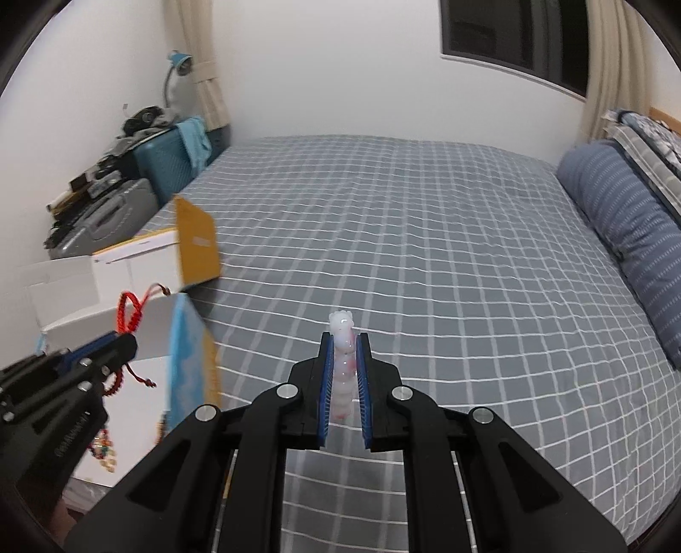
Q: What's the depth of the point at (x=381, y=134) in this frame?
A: roughly 97.2 centimetres
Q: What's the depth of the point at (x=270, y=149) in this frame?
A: roughly 95.3 centimetres
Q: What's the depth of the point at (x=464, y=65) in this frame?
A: roughly 69.3 centimetres
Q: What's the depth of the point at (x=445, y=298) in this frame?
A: roughly 41.1 centimetres
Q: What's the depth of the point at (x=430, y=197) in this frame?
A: roughly 68.4 centimetres
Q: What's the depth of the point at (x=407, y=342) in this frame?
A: roughly 35.0 centimetres
